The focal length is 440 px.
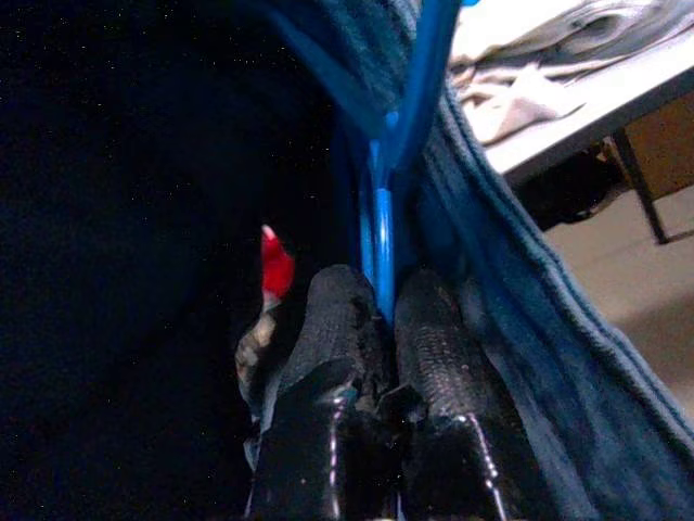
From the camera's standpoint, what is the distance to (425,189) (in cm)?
9.1

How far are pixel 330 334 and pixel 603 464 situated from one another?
5.8cm

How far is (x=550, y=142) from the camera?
34.2cm

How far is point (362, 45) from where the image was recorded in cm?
9.0

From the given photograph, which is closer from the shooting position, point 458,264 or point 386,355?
point 386,355

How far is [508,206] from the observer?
0.276 ft

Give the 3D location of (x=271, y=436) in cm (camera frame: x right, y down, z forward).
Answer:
(-1.1, 2.4, 5.9)

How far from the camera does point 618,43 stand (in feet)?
1.187

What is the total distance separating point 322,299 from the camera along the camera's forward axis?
0.078 metres

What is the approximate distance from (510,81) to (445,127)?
41.0 cm

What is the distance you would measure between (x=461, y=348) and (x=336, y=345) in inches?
0.72

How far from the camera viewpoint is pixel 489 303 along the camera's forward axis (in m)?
0.094

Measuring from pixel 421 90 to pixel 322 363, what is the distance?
44 millimetres

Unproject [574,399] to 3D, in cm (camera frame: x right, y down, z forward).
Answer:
(4.3, 2.7, 8.5)

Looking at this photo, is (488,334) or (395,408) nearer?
(395,408)

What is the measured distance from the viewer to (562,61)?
1.316ft

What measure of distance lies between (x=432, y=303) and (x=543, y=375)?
1.26 inches

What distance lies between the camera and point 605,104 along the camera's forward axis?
1.112 ft

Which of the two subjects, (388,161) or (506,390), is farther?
(388,161)

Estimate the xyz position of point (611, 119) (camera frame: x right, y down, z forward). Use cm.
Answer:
(19.1, -10.1, 32.3)

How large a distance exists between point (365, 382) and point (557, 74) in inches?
16.89
